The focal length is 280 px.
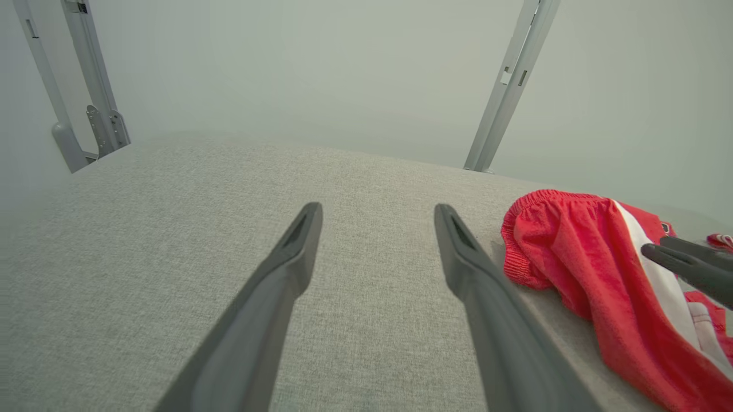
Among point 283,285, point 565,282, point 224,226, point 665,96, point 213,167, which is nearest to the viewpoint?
point 283,285

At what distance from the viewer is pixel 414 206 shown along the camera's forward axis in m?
0.326

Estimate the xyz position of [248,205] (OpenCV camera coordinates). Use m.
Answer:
(-0.121, 0.009, 0.286)

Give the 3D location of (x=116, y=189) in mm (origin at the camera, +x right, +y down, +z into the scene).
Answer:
(-267, -8, 288)

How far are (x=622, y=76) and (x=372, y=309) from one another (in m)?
0.797

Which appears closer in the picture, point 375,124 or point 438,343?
point 438,343

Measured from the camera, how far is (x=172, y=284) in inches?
8.05

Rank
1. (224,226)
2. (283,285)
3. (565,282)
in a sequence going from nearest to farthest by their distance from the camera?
(283,285) → (565,282) → (224,226)

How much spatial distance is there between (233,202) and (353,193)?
13.0 centimetres

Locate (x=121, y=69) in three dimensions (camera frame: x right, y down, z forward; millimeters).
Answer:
(-626, -327, 684)

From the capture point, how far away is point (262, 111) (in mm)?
721

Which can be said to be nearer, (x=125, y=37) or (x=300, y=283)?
(x=300, y=283)

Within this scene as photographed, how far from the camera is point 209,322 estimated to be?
0.187 m

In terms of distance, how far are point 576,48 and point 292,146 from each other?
0.649 m

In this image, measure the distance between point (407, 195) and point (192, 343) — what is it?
0.251 metres

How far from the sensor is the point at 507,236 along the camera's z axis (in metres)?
0.252

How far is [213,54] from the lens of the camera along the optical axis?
2.133ft

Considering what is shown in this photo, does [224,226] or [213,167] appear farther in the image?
[213,167]

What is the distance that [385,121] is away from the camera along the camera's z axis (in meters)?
0.712

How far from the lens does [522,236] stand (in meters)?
0.234

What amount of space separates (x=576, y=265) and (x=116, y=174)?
467 mm

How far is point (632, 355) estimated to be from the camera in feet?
0.563

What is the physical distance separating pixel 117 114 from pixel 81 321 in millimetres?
828
